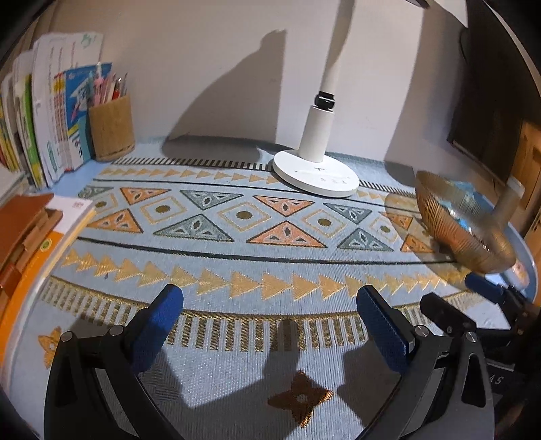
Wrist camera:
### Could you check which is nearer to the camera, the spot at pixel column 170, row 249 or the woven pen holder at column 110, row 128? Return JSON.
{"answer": "spot at pixel column 170, row 249"}

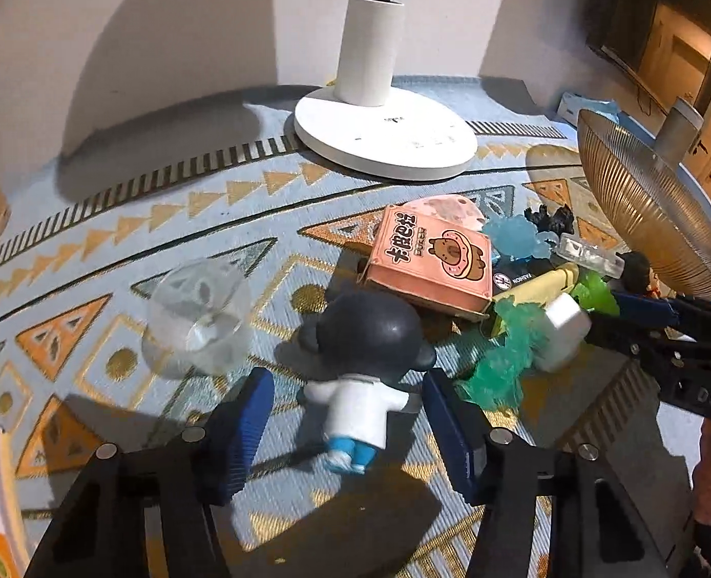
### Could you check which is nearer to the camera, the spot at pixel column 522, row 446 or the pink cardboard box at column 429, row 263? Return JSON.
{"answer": "spot at pixel column 522, row 446"}

